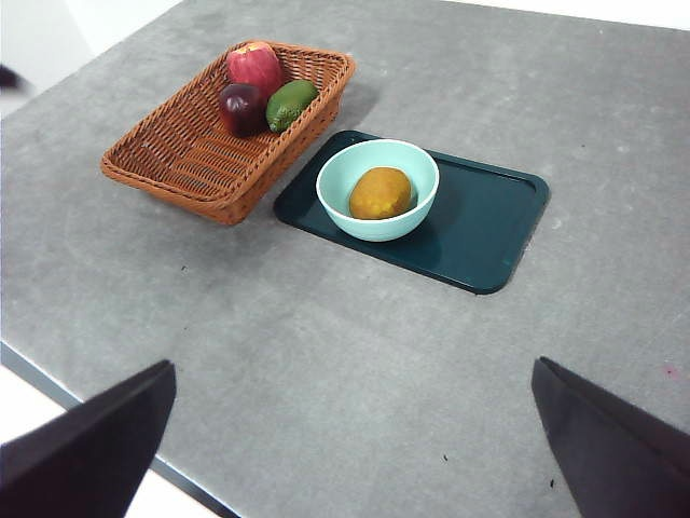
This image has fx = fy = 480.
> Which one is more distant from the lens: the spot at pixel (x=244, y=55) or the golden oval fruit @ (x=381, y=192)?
the spot at pixel (x=244, y=55)
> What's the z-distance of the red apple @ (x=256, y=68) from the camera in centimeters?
approx. 61.7 centimeters
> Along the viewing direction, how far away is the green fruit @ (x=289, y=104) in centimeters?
approx. 57.8 centimeters
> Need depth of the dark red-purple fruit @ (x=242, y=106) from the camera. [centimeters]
approx. 58.2 centimeters
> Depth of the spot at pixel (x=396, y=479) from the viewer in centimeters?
approx. 35.5 centimeters
